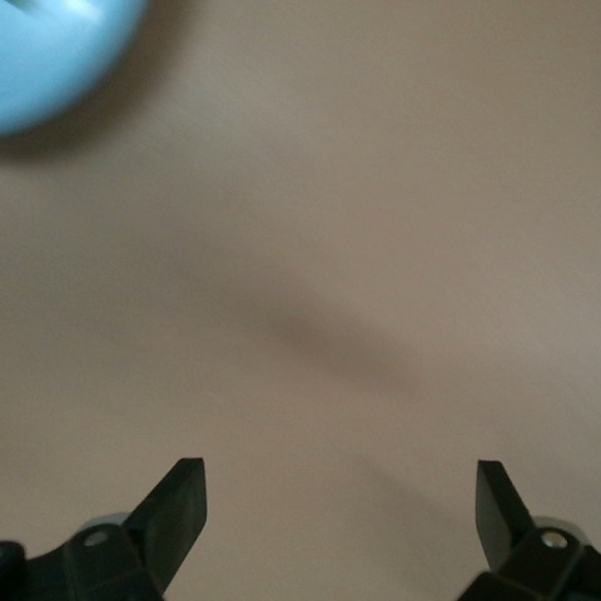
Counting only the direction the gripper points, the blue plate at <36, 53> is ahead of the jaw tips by 7.3 cm.
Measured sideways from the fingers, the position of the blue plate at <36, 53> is 14.4 cm left.
